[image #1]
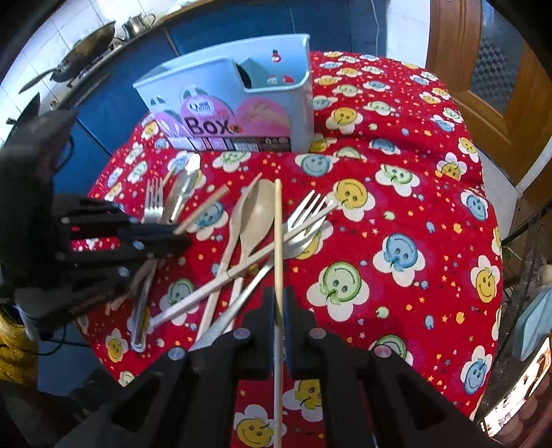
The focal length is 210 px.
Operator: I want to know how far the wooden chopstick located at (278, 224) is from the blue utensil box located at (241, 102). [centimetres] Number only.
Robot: 11.3
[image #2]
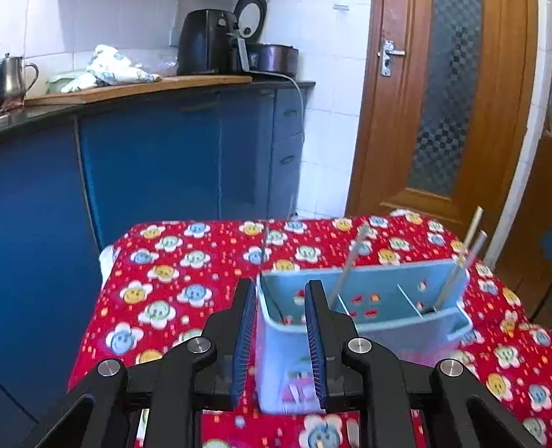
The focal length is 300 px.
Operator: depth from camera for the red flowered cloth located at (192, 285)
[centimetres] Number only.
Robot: 35.2
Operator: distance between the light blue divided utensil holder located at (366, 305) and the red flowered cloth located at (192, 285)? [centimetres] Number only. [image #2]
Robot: 20.8
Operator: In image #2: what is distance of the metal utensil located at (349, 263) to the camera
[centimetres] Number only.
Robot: 22.4
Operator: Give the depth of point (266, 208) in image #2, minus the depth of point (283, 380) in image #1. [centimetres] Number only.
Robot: 126.4
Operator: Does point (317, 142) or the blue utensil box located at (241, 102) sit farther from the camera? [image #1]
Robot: point (317, 142)
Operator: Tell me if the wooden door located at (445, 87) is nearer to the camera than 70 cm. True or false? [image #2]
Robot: False
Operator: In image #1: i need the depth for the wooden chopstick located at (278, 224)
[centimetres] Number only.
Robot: 14.0
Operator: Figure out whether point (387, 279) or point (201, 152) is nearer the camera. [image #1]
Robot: point (387, 279)
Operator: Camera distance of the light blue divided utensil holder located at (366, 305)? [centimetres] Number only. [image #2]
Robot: 25.1
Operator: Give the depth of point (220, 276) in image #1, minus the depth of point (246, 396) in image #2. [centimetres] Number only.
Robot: -10.3
